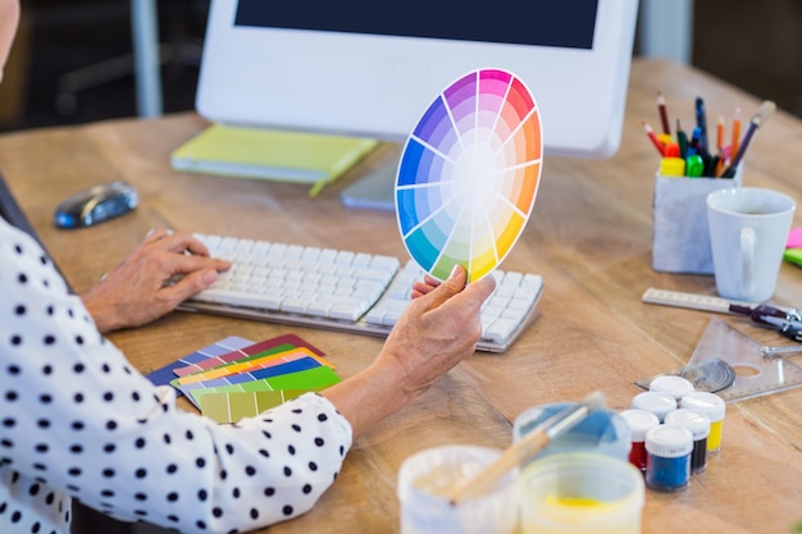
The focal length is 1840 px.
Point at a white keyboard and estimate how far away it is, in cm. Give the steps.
Location: (343, 291)
Opposite edges: (182, 304), (533, 309)
Size in pixels = sqrt((533 - 182)^2 + (309 - 304)^2) = 351 px
Actual size ≈ 34.6 cm
Distance = focal length * actual size / size in pixels = 1840 * 34.6 / 351 = 181.4 cm
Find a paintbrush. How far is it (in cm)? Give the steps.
Location: (527, 447)
Opposite edges: (449, 501), (602, 395)
Size in pixels = sqrt((602 - 449)^2 + (501 - 395)^2) = 186 px
Actual size ≈ 14.0 cm
Distance = focal length * actual size / size in pixels = 1840 * 14.0 / 186 = 138.5 cm
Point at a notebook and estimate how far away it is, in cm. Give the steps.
Location: (270, 155)
Opposite edges: (173, 153), (368, 153)
Size in pixels = 368 - 173 = 195 px
Actual size ≈ 23.5 cm
Distance = focal length * actual size / size in pixels = 1840 * 23.5 / 195 = 221.7 cm
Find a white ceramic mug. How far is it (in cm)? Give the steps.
Location: (748, 240)
Opposite edges: (744, 300), (751, 187)
Size in pixels = sqrt((751 - 744)^2 + (300 - 187)^2) = 113 px
Actual size ≈ 10.9 cm
Distance = focal length * actual size / size in pixels = 1840 * 10.9 / 113 = 177.5 cm
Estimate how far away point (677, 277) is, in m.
1.852
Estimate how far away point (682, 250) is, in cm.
184.8
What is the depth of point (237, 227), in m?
2.032
